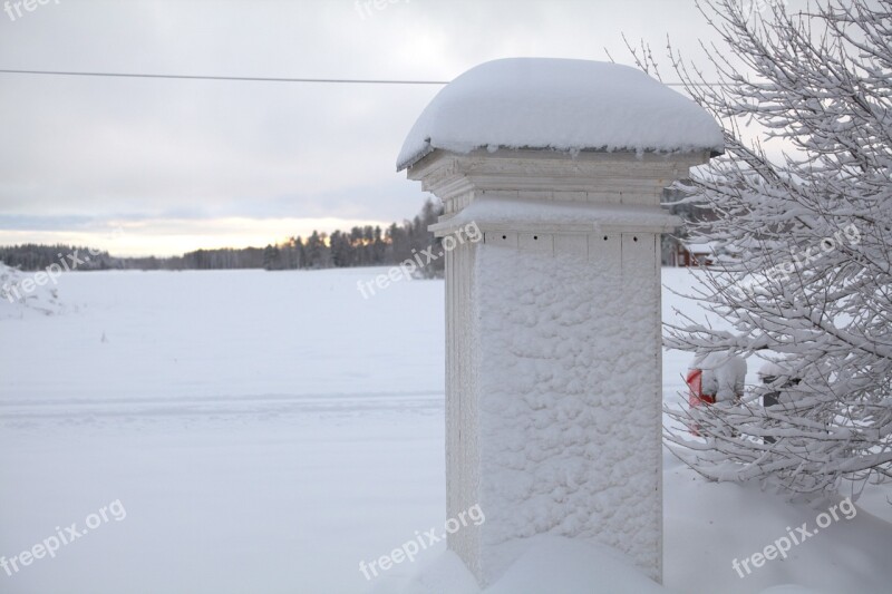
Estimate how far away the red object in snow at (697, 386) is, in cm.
542.6
